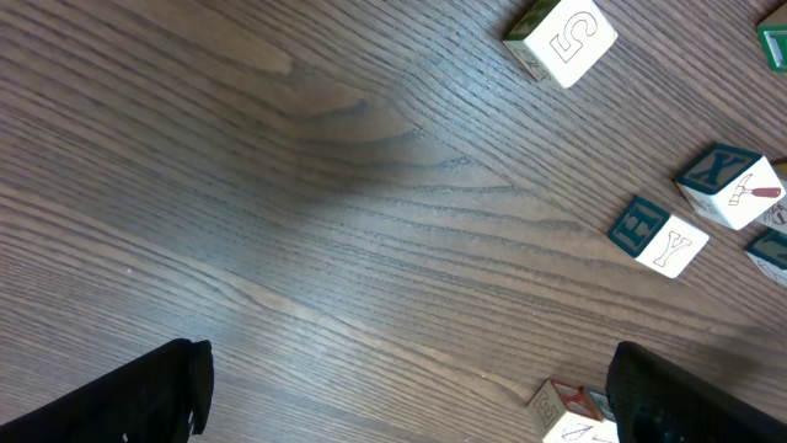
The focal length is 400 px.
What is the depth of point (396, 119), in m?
0.202
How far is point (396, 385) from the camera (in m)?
0.275
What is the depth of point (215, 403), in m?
0.266
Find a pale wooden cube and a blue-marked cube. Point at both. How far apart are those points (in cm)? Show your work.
Pale wooden cube: at (731, 186), depth ≈ 20.3 cm
Blue-marked cube: at (766, 250), depth ≈ 24.5 cm
Difference in the image plane ≈ 6.8 cm
Depth difference = 24.5 − 20.3 = 4.2 cm
Straight-line distance = √(difference in the image plane² + depth difference²) = √(6.8² + 4.2²) = 8.0 cm
